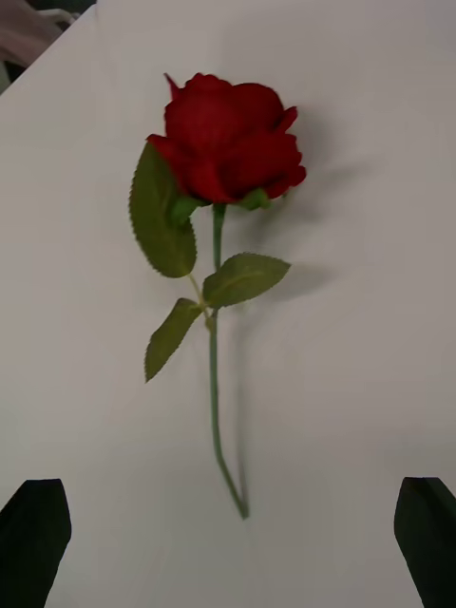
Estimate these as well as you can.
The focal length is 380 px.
| range to the rose seen at (225, 142) | 7.2 inches |
| point (123, 538) depth (from camera) | 15.2 inches |
| point (127, 164) range from camera | 11.5 inches |
| greater camera distance (point (427, 468), point (72, 465)) | point (72, 465) |
| estimated depth of point (258, 18) | 8.8 inches |
| camera depth of point (134, 488) | 14.2 inches |
| point (399, 133) depth value | 7.8 inches |
